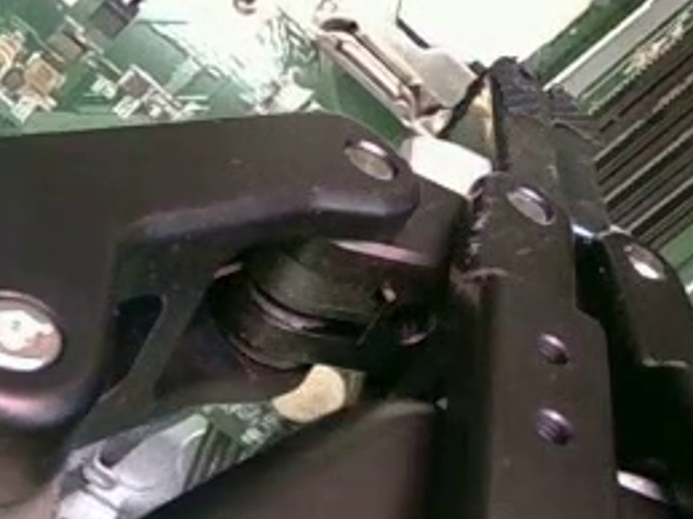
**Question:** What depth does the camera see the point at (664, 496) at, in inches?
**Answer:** Approx. 4 inches.

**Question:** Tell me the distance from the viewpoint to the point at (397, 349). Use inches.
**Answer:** Approx. 5 inches.

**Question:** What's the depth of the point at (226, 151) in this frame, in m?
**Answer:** Approx. 0.10 meters.

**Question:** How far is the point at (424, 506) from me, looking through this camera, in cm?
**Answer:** Approx. 8 centimeters.

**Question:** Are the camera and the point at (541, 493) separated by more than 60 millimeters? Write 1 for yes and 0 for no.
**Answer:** 1

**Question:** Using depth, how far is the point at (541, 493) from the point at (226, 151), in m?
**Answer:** Approx. 0.05 meters.

